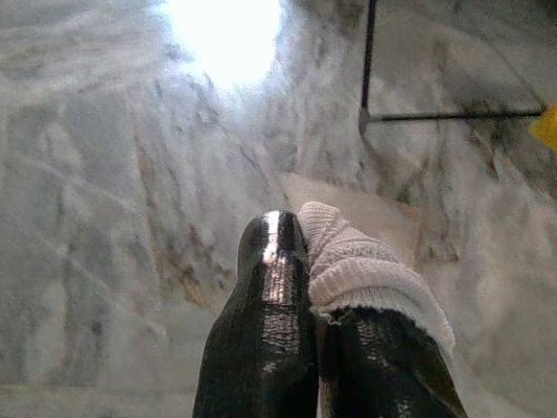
Operator: Let me know the depth of the spot at column 330, row 278.
Robot: 67 mm
Operator: I want to know how far the spot at column 492, row 254 is from the camera.
Robot: 879 mm
Operator: How far is the spot at column 431, row 138 beyond the spot at column 529, row 281 as seen from the camera?
Robot: 240 mm
Operator: What is the depth value of the spot at column 294, row 43?
Robot: 1329 mm
